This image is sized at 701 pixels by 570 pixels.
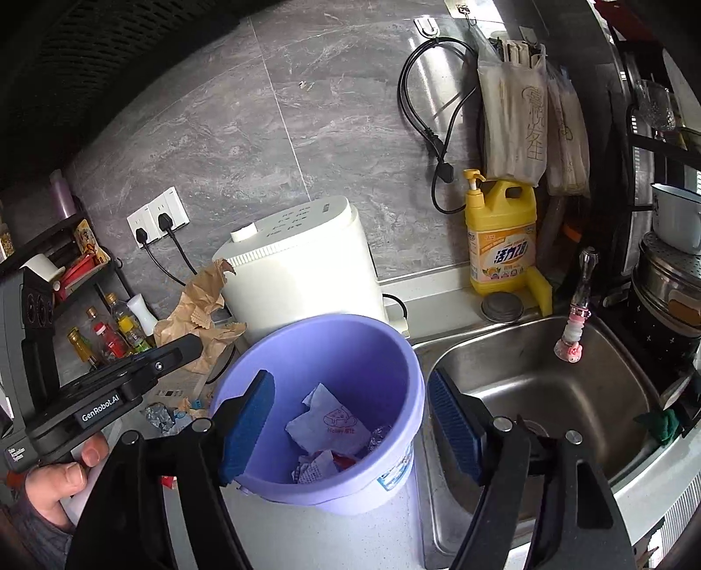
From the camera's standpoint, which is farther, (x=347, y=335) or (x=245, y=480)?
(x=347, y=335)

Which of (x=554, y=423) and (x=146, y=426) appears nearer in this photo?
(x=554, y=423)

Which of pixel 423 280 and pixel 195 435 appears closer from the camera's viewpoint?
pixel 195 435

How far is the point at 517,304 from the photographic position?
42.4 cm

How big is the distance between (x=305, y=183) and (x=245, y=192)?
11.8 centimetres

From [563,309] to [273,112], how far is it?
2.068 feet

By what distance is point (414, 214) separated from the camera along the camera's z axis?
1.558 ft

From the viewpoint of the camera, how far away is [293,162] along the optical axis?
0.425 meters

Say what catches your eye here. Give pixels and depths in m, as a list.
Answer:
- yellow detergent bottle [502,237]: 0.406 m
- steel sink [539,390]: 0.430 m
- bucket [373,351]: 0.272 m

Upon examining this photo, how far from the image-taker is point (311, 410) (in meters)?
0.320

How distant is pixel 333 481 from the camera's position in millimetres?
138

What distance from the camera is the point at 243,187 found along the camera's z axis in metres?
0.445

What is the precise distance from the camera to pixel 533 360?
1.443 ft

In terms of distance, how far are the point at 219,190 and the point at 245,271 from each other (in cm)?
28.5

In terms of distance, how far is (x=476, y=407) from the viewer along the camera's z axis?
3.18 inches

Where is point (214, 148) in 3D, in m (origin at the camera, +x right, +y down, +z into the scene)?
(-0.254, -0.285, 0.400)

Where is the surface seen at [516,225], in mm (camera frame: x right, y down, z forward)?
(290, -132, 392)

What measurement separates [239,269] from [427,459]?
310mm
